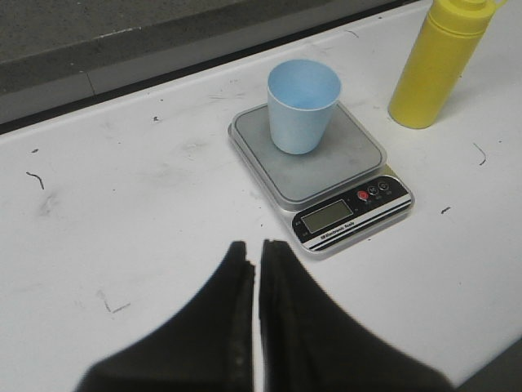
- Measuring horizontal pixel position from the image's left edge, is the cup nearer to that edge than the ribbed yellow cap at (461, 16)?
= yes
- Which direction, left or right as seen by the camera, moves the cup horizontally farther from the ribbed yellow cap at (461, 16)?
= left
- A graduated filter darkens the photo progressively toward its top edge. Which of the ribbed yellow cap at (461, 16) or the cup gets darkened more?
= the ribbed yellow cap
